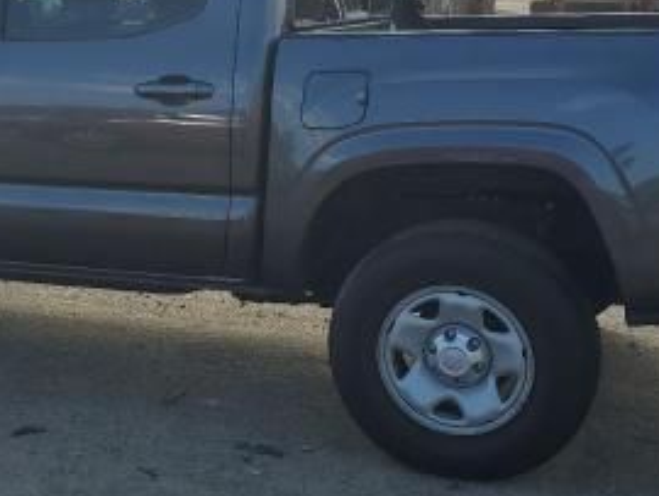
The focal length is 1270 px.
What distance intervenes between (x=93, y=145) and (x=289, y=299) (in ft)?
2.90

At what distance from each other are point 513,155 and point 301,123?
0.70m

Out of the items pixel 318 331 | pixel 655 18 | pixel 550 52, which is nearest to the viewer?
pixel 550 52

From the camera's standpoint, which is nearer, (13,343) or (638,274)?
(638,274)

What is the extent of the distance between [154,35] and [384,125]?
3.03 feet

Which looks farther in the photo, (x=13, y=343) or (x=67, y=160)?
(x=13, y=343)

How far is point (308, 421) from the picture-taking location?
4.76 m

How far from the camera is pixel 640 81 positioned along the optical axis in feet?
12.8

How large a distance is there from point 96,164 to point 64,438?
39.0 inches

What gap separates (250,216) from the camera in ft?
14.3

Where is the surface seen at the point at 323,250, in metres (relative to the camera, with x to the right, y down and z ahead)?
(-0.02, 0.01, 4.52)

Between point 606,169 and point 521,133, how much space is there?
28 centimetres

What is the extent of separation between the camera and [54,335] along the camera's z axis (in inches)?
225

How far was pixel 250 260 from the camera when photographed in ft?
14.5

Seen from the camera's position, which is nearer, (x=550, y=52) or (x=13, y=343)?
(x=550, y=52)

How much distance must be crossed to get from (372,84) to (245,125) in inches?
18.4

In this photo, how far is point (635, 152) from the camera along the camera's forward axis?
3.90 m

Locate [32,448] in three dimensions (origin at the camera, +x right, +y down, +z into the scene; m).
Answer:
(-1.05, 0.71, 4.44)

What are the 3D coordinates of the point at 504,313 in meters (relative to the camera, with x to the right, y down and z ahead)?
(0.55, 0.21, 4.09)

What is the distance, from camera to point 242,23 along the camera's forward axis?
4321mm

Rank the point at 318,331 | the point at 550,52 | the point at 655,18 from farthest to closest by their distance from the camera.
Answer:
the point at 318,331 → the point at 655,18 → the point at 550,52

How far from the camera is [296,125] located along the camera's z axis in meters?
4.21

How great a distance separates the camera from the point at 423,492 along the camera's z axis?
13.7 feet
